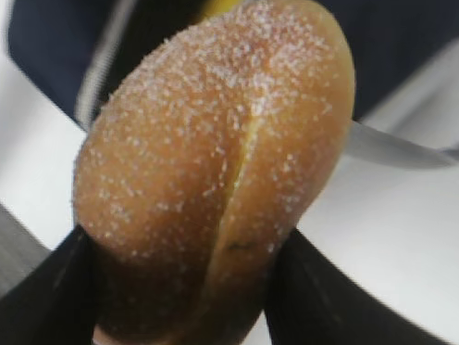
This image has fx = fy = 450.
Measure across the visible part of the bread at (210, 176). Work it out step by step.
True size ~ 5.3 cm
Edges: (97, 118), (297, 221)
Size in the image = sqrt((297 - 97)**2 + (221 - 118)**2) = 225 px
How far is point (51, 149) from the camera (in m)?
0.519
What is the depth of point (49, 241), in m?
0.493
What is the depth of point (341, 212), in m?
0.347
